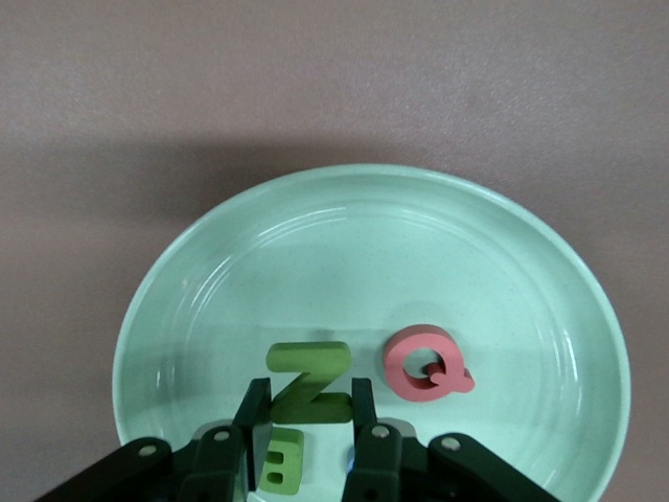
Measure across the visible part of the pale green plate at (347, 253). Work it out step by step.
Actual size ~ 17.6 cm
Edges: (139, 287), (625, 353)
Size in the image = sqrt((625 - 139)**2 + (353 - 287)**2) = 490 px
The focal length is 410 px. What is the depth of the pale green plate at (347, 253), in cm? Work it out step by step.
Distance = focal length * actual size / size in the image = 410 * 17.6 / 490 = 14.7 cm
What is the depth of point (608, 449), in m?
0.154
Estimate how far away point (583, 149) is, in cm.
15.1
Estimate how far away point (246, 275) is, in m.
0.167
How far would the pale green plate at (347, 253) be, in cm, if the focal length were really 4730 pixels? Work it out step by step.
Distance = focal length * actual size / size in the image = 4730 * 17.6 / 490 = 169.9 cm
